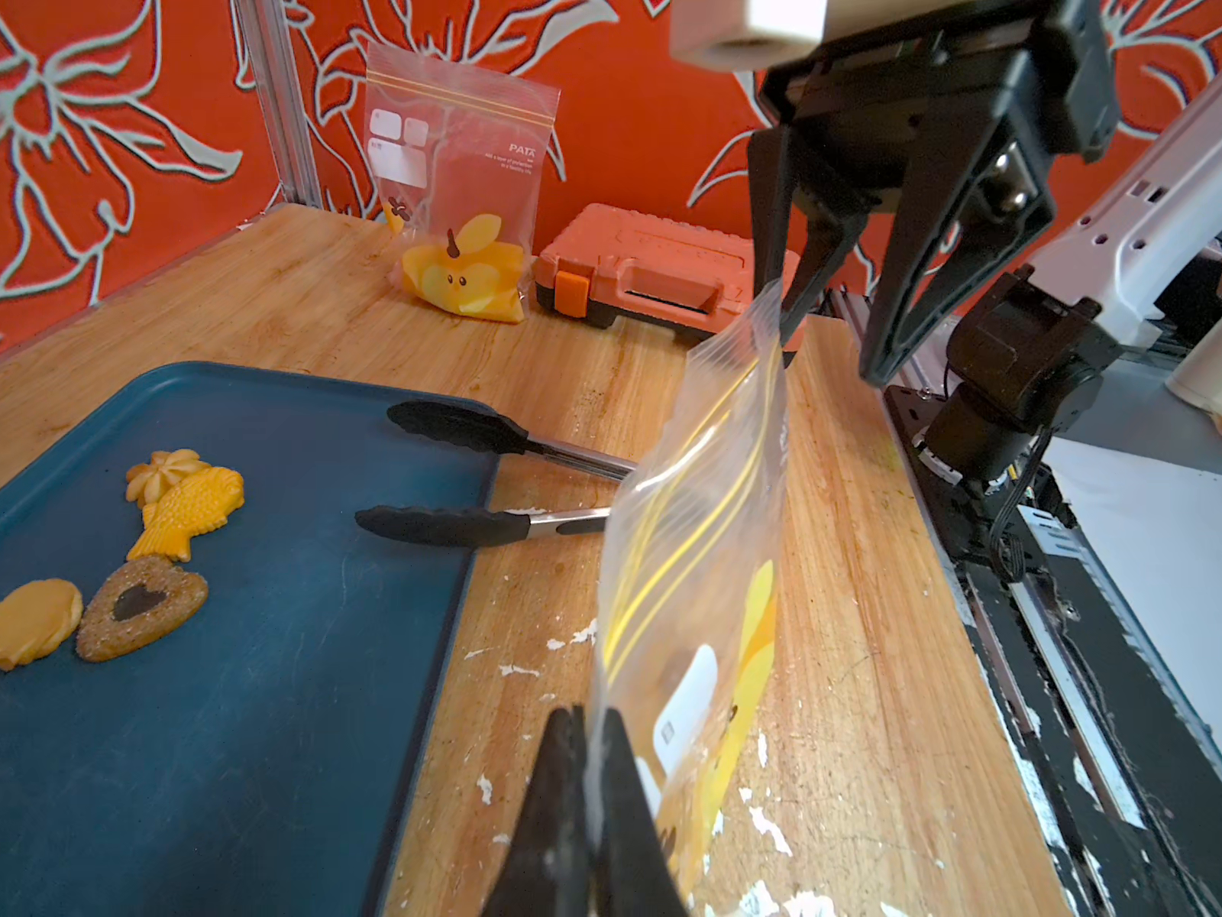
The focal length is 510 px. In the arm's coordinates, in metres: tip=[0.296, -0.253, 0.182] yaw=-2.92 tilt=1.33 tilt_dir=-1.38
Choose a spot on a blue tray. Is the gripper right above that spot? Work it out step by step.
Blue tray: at (169, 755)
Going straight down, the gripper lands at: (594, 733)
Gap right in the picture ~ -0.170 m
Gap up in the picture ~ 0.046 m, ignoring height (the point only appears below the landing spot because of the viewpoint)
Picture right, in the arm's axes = (cos(yaw), sin(yaw)) = (cos(-2.92), sin(-2.92)) = (-0.976, -0.220)
Picture up, in the arm's axes = (-sin(yaw), cos(yaw)) = (0.220, -0.976)
Move = gap right * picture right + gap up * picture up = -0.170 * (-0.976, -0.220) + 0.046 * (0.220, -0.976) = (0.176, -0.007) m
Goal = tip + move = (0.296, -0.253) + (0.176, -0.007) = (0.472, -0.260) m
Distance to move = sqrt(0.176**2 + (-0.007)**2) = 0.176 m
Lined up (within 0.02 m)? 0.176 >= 0.02, so no
